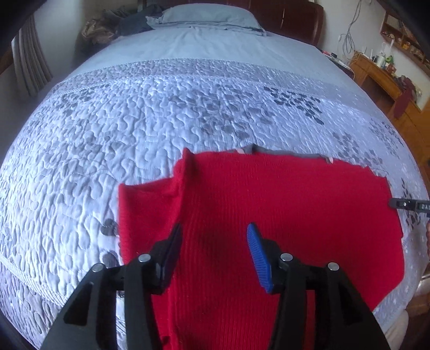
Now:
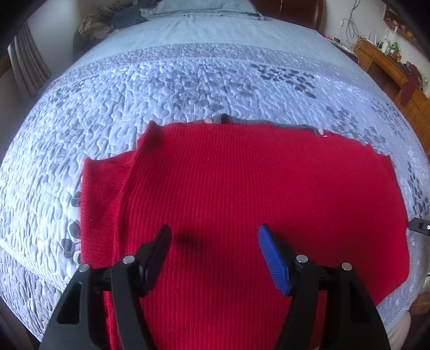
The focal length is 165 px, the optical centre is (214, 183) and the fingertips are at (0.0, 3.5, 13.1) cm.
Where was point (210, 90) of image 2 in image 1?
[233, 115]
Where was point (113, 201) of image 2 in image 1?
[161, 232]
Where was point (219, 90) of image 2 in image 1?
[241, 116]
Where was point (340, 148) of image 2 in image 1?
[345, 174]
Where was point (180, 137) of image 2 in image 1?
[217, 167]
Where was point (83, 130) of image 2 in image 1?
[101, 146]
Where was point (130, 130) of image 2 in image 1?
[160, 153]
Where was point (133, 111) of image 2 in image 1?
[159, 132]
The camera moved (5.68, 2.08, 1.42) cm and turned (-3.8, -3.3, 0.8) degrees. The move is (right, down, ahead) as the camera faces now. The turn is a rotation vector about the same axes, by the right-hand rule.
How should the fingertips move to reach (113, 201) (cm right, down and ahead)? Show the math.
Match in image 1: (161, 232)
Lens distortion: too large to triangulate
Depth by eye: about 13.7 cm
Right of the camera: about -9.8 cm
Down from the camera: about 1.8 cm
Offset = (right, down, depth) - fingertips = (-9.8, 1.8, 13.7) - (0.0, 3.5, 13.1) = (-9.8, -1.7, 0.6) cm
Between the fingers? no
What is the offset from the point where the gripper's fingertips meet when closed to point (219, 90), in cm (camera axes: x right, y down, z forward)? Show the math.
Match in image 1: (241, 116)
Lens distortion: large, but it has little effect on this depth
Corrected for the turn = (241, 116) rotated by (3.8, 3.3, -0.8) degrees = (251, 102)
Disparity in x = 251 - 219 = 32 px
Pixels from centre = 251 - 214 = 37 px
Depth = (focal length * move right - pixels from centre * move ahead) / disparity = (165 * 5.68 - 37 * 1.42) / 32 = (937.2 - 52.54) / 32 = 884.66 / 32 = 27.6 cm
Right of the camera: about 0.9 cm
Down from the camera: about -17.4 cm
Offset = (right, down, depth) - fingertips = (0.9, -17.4, 27.6) - (0.0, 3.5, 13.1) = (0.9, -20.9, 14.5) cm
Between the fingers? no
